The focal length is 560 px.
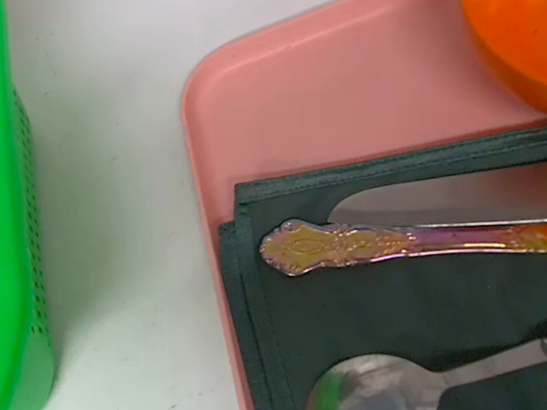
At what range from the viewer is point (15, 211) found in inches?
7.65

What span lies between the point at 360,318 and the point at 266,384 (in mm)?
49

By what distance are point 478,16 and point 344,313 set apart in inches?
4.87

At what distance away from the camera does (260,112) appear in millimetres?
308

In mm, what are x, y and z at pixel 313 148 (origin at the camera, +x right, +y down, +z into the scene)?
(17, -26, 295)

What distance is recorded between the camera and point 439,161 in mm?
277

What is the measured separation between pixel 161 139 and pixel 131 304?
3.64 inches

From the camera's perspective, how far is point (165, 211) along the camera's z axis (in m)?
0.295

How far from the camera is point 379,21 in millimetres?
322

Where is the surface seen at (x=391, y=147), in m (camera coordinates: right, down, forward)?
(0.052, -0.025, 0.290)

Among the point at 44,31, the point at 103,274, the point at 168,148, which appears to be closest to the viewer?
the point at 103,274

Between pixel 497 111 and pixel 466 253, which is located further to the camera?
pixel 497 111

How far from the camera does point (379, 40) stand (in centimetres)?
31.7

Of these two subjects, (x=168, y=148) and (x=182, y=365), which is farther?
(x=168, y=148)

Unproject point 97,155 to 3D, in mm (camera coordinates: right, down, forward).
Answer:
(-104, -28, 316)

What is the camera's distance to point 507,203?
264 millimetres

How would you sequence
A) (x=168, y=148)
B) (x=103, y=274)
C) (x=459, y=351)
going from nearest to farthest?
(x=459, y=351), (x=103, y=274), (x=168, y=148)

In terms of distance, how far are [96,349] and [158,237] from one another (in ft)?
0.208

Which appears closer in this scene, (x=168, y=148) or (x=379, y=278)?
(x=379, y=278)

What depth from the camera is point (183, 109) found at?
0.306 meters

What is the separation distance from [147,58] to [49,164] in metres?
0.085

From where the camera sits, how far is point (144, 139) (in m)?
0.317

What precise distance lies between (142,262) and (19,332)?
0.363ft
